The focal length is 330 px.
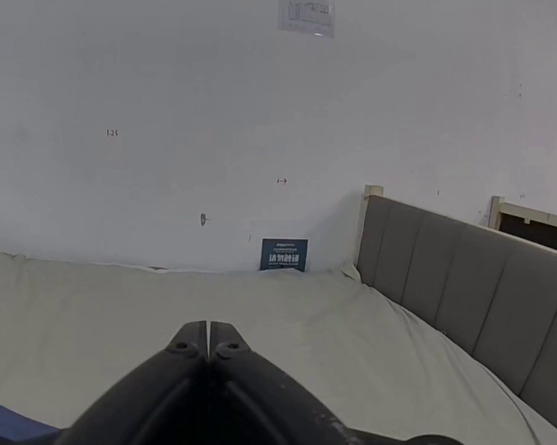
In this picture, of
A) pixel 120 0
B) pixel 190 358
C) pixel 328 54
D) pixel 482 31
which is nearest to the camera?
pixel 190 358

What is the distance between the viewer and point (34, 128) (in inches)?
34.47

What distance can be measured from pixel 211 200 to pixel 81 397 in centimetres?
78.3

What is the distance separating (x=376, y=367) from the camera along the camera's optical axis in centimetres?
63.1

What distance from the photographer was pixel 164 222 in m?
1.076

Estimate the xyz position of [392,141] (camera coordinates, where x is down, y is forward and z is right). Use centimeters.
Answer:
(-31.0, 124.7, 46.6)

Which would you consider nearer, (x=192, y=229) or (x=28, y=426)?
(x=28, y=426)

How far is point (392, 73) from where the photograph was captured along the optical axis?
1.188 m

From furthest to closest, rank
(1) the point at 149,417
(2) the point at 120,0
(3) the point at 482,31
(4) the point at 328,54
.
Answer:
(3) the point at 482,31, (4) the point at 328,54, (2) the point at 120,0, (1) the point at 149,417

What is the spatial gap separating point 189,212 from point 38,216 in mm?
564

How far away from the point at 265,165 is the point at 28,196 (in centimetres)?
87.1

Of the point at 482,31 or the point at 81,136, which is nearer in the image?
the point at 81,136

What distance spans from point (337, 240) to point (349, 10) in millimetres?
909

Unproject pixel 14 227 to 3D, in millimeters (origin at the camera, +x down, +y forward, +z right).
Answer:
(44, 923, -954)

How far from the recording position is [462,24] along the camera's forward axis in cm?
123.6

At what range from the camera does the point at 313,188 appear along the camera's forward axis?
1197 mm

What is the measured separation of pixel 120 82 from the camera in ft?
3.054

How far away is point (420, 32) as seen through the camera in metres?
1.186

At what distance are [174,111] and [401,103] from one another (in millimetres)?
893

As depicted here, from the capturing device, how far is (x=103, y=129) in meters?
0.950

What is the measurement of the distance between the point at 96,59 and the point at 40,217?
0.606m

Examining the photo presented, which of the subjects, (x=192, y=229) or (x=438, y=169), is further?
(x=438, y=169)

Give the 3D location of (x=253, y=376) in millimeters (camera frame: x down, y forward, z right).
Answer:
(40, 78, -5)
